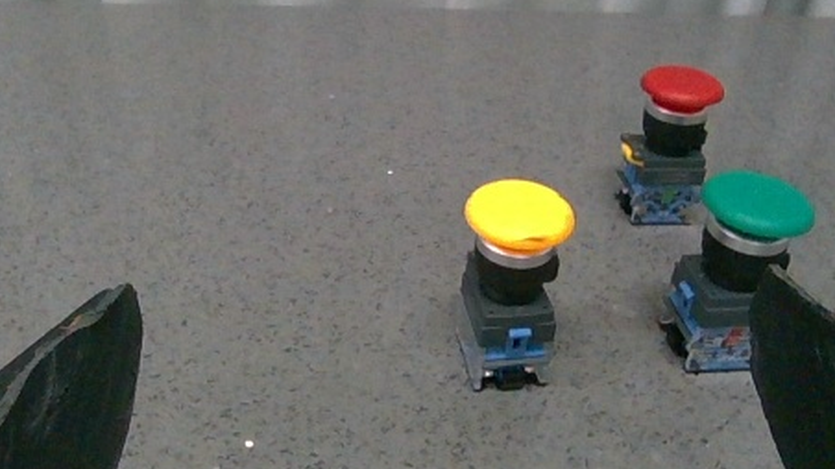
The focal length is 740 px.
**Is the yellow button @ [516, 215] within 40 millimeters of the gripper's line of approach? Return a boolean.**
false

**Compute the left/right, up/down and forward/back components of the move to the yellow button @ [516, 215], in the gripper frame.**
43 millimeters to the right, then 82 millimeters down, then 132 millimeters forward

